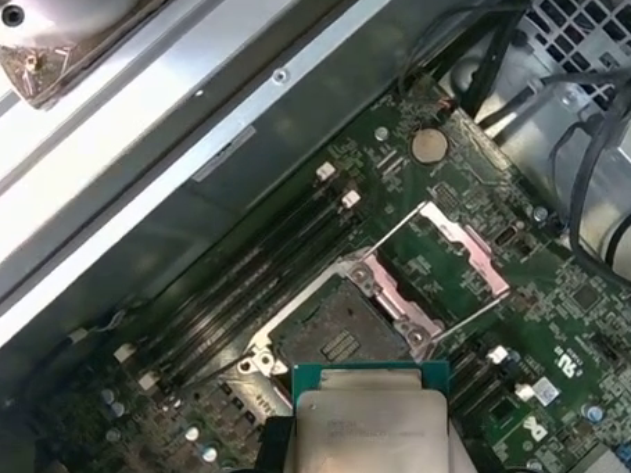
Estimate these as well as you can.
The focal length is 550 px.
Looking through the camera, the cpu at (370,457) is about 6.1 inches away.
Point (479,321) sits 12.1 inches from the camera.
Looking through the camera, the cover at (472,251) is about 12.1 inches away.
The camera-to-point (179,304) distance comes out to 12.5 inches.
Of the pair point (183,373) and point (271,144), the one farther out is point (183,373).
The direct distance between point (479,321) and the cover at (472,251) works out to 1.5 inches.
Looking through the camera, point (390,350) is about 12.0 inches away.
